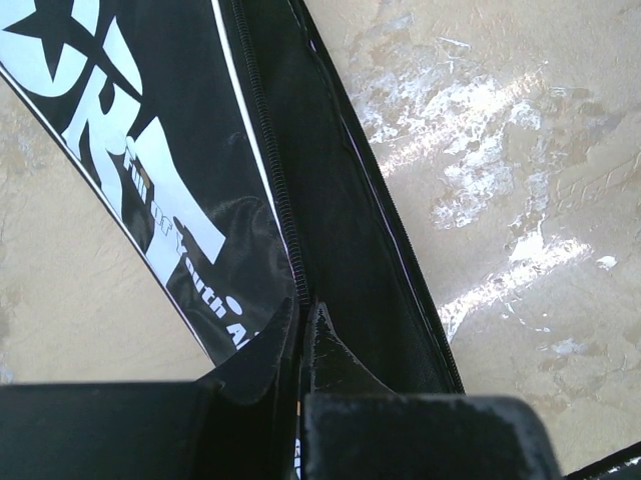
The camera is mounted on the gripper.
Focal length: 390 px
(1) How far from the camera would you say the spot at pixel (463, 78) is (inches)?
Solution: 9.8 in
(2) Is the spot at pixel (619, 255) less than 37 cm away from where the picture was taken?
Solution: yes
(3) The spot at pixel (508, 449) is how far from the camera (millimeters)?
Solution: 30 mm
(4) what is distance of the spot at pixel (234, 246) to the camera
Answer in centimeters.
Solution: 17.8 cm
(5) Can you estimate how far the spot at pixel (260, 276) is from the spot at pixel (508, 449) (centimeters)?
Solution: 14.5 cm
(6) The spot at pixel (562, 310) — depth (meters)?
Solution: 0.246 m
